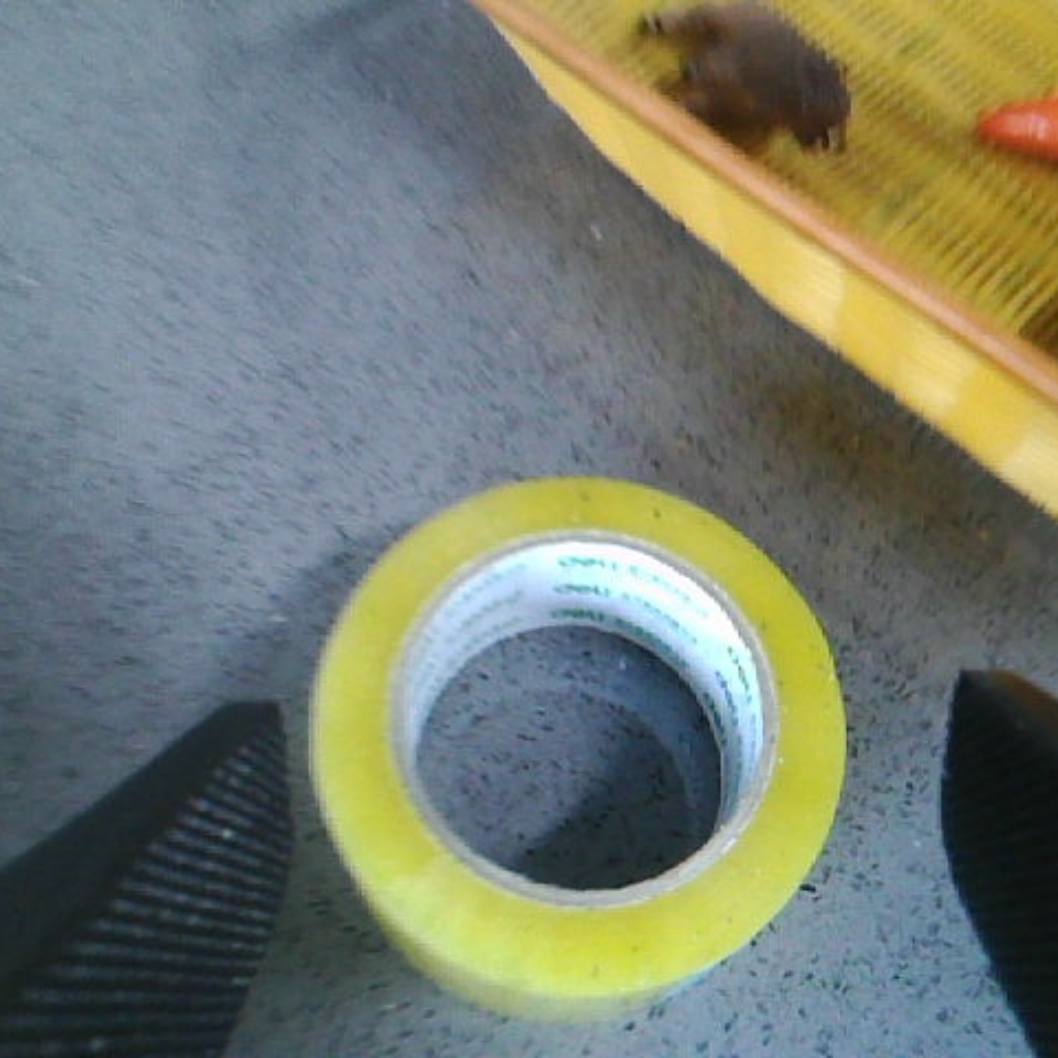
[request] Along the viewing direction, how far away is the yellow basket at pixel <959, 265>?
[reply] 35.6 cm
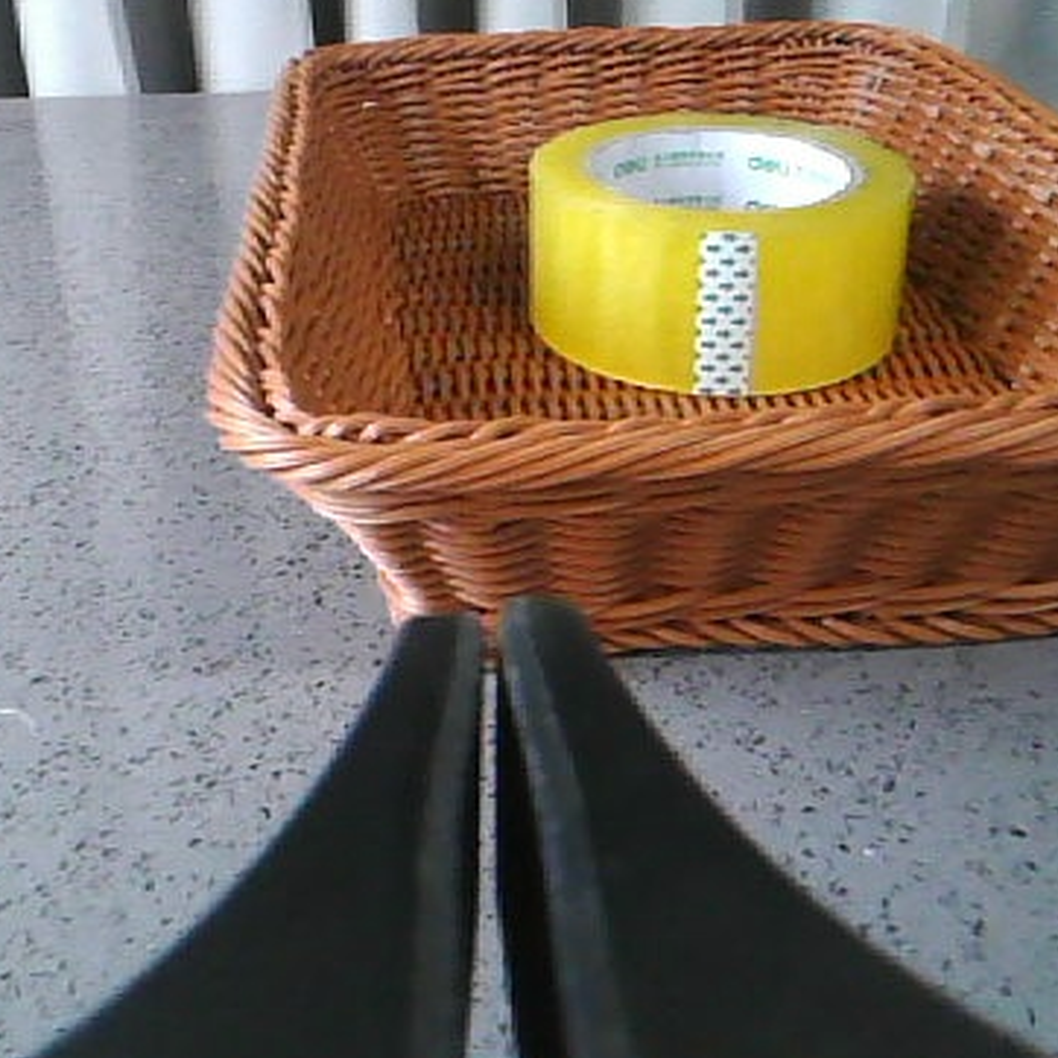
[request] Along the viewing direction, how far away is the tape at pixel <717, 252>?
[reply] 37.3 cm
